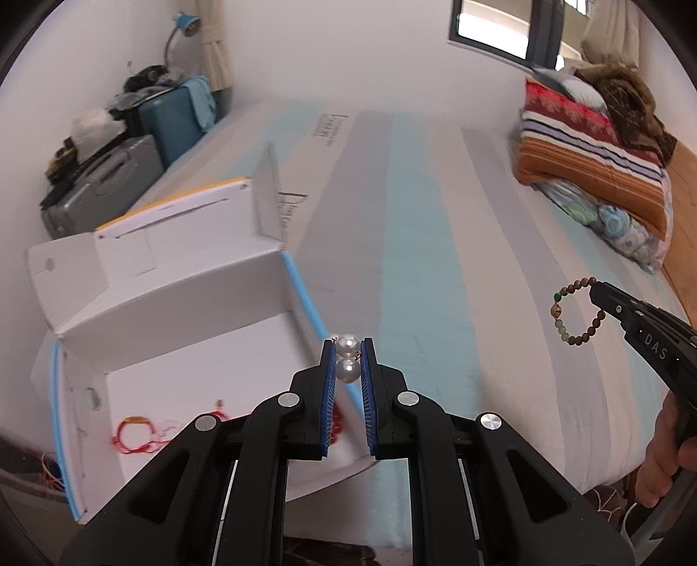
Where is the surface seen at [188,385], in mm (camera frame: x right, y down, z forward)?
(-203, 126, 284)

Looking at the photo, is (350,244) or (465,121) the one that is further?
(465,121)

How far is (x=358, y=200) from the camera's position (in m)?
0.572

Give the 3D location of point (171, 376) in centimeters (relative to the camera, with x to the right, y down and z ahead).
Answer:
(-23.3, 11.9, 28.7)

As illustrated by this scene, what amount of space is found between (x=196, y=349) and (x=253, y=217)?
26.4 cm

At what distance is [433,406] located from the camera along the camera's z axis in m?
0.071

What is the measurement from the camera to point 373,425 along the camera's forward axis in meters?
0.070

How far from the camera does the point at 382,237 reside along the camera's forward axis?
1.622ft

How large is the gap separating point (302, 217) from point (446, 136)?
2.268 ft

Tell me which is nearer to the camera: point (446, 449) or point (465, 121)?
point (446, 449)

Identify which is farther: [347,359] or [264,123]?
[264,123]

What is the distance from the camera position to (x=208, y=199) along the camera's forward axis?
0.418 m

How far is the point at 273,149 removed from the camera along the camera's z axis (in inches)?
28.78

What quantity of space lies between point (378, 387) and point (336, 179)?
0.629m

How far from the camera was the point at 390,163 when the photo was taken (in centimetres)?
69.7

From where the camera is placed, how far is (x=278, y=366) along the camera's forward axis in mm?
314

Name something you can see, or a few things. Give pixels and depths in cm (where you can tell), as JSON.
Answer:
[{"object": "red cord bracelet", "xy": [133, 436]}, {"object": "open white box", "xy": [196, 348], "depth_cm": 31.6}, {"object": "bed", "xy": [414, 218], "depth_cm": 53.7}, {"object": "pearl earring", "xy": [347, 358], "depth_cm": 12.1}]

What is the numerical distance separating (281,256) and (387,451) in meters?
0.247
